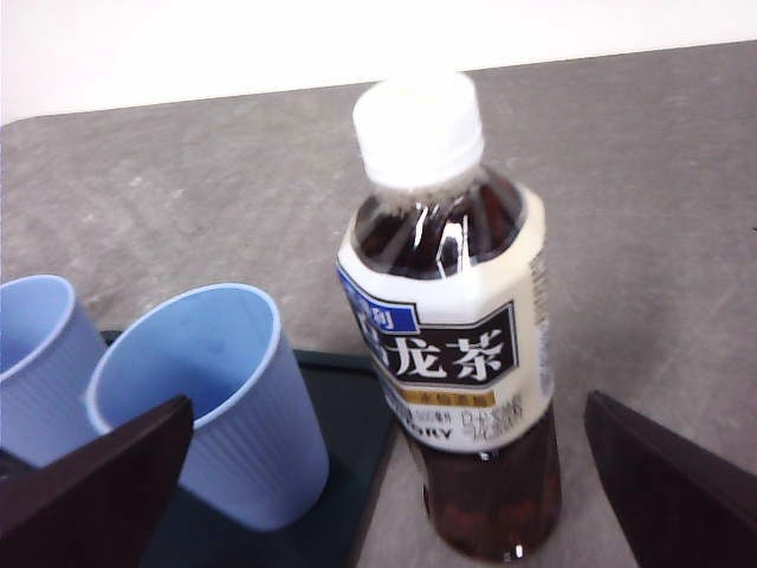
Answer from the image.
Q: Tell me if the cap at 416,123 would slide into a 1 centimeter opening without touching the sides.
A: nope
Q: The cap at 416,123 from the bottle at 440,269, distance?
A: Estimated: 3.6 centimeters.
